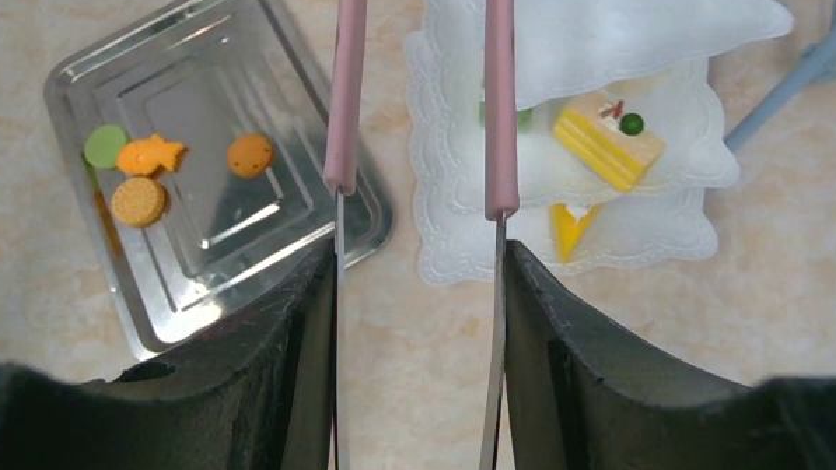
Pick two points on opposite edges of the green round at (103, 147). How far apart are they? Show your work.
Actual size ≈ 4.5 cm
Endpoints: (93, 166), (115, 126)
Size in the image = √((115 - 93)² + (166 - 126)²) = 46 px
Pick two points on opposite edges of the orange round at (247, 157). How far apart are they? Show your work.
Actual size ≈ 4.3 cm
Endpoints: (233, 172), (266, 139)
Size in the image = √((266 - 233)² + (172 - 139)²) = 47 px
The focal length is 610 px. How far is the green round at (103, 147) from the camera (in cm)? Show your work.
Distance from the camera = focal length × actual size / size in the image = 610 × 4.5 / 46 = 59.7 cm
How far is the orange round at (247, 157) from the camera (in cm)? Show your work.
Distance from the camera = focal length × actual size / size in the image = 610 × 4.3 / 47 = 55.8 cm
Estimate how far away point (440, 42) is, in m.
0.442
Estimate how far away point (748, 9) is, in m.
0.287
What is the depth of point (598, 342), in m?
0.085
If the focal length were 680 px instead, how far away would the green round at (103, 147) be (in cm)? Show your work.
Distance from the camera = focal length × actual size / size in the image = 680 × 4.5 / 46 = 66.5 cm
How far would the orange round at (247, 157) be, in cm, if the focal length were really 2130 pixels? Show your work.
Distance from the camera = focal length × actual size / size in the image = 2130 × 4.3 / 47 = 194.9 cm
